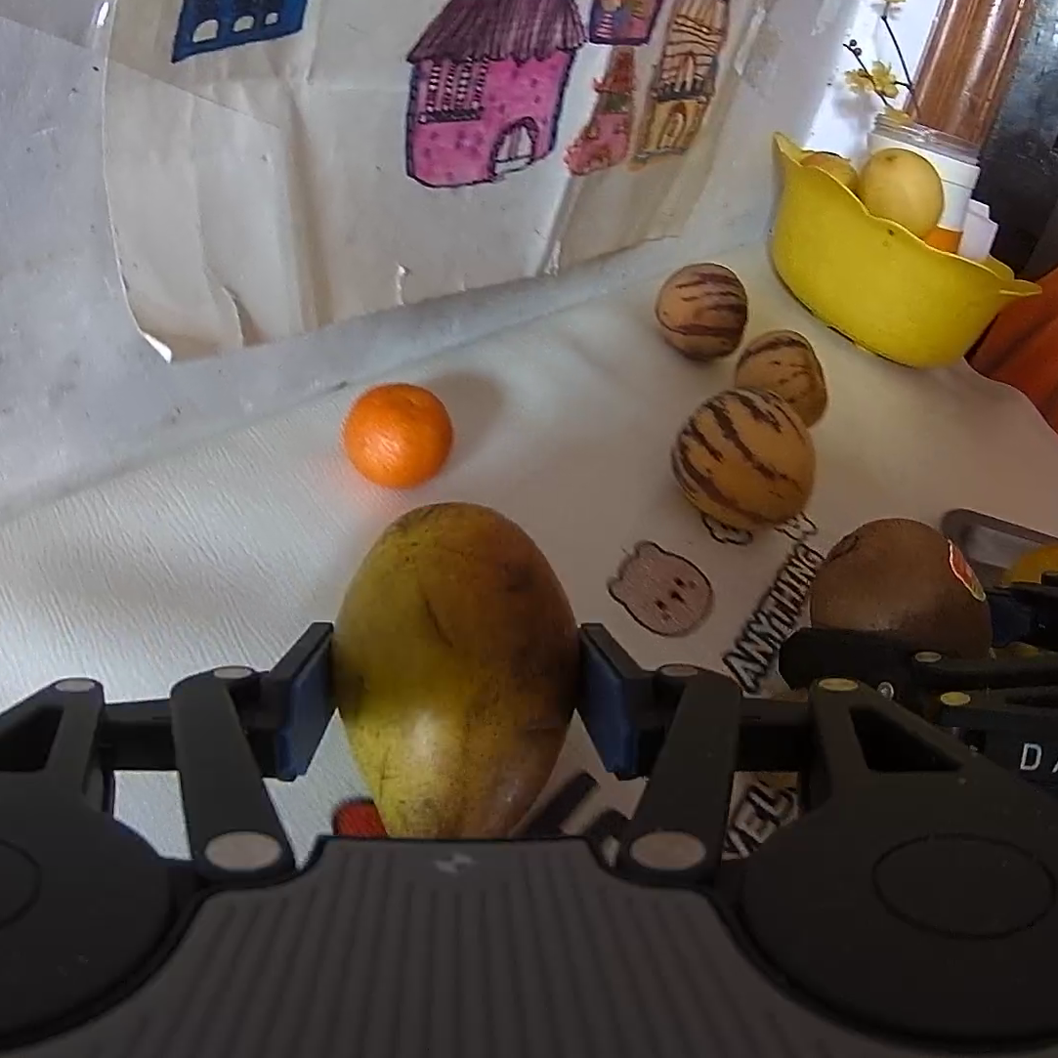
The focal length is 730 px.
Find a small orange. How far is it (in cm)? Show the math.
Position in the image: (397, 434)
Endpoints: (343, 436), (452, 436)
Span in pixels = 452 - 343 = 109 px
Physical span ≈ 3.3 cm
Distance from the camera = focal length * physical span / span in pixels = 730 * 3.3 / 109 = 22.1 cm
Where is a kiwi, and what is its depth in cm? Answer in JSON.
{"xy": [890, 574], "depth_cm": 17.4}
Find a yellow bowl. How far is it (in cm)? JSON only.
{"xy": [912, 301], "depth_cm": 37.5}
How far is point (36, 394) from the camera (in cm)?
16.4
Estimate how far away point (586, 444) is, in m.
0.266
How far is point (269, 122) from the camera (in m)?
0.164
